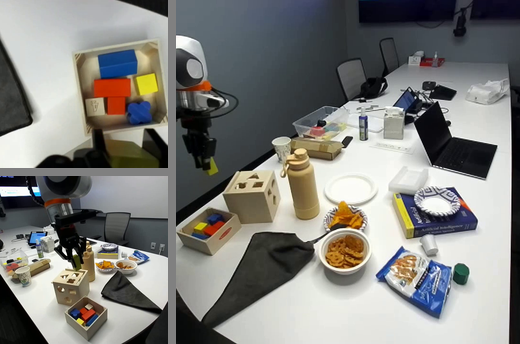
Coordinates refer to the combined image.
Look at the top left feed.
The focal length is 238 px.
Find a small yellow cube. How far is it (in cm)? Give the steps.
Pixel: (147, 84)
Edges: (136, 86), (157, 82)
Apparent size = √((157 - 136)² + (86 - 82)²) = 21 px
Real size ≈ 3.4 cm
Depth = focal length · real size / apparent size = 238 · 3.4 / 21 = 38.5 cm
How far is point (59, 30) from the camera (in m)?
0.42
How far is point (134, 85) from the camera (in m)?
0.41
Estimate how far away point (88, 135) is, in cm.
37.1
